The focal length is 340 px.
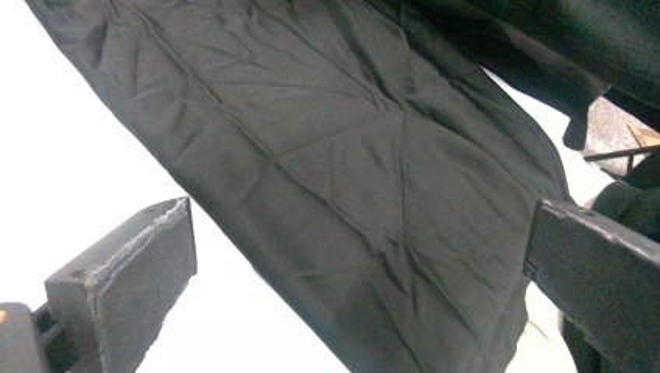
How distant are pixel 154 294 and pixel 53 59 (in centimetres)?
13.6

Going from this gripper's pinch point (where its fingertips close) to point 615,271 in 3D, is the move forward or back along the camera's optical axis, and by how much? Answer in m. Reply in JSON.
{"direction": "back", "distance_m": 0.047}

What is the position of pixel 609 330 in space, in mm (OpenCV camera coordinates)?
(56, 29, 67)

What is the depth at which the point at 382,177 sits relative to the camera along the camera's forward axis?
152 millimetres

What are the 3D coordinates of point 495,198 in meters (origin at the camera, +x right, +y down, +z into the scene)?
(0.081, 0.006, 0.162)

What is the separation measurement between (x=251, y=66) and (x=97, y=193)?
91mm

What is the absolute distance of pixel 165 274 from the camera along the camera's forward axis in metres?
0.073

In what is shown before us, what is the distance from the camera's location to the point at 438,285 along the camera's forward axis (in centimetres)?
13.3

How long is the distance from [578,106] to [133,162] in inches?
10.55

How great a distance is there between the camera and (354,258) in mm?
129

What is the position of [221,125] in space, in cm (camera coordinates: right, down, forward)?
(-4.6, -2.6, 14.6)

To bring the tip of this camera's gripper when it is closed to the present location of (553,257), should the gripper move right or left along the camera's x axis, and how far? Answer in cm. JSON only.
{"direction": "right", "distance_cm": 4.2}

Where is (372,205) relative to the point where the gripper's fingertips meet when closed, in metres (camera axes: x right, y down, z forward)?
(0.008, 0.002, 0.031)

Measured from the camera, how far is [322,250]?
12.7cm

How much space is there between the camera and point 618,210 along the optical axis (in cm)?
27.3

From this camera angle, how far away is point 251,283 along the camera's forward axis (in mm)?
116

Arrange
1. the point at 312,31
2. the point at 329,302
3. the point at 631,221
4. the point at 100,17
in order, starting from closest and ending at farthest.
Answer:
the point at 329,302 → the point at 100,17 → the point at 312,31 → the point at 631,221

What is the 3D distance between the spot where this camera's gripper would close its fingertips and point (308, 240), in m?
0.028

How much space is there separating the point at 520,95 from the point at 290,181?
0.540 ft

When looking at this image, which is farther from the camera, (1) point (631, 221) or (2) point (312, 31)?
(1) point (631, 221)

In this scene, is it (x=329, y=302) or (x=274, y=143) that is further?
(x=274, y=143)

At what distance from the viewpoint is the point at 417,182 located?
155 millimetres

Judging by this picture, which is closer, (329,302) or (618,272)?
(618,272)

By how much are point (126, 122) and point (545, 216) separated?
149 millimetres

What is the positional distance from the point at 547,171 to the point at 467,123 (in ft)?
0.161

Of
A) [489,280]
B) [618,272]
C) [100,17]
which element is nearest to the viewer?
[618,272]

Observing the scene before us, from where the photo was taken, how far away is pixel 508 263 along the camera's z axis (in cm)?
14.4
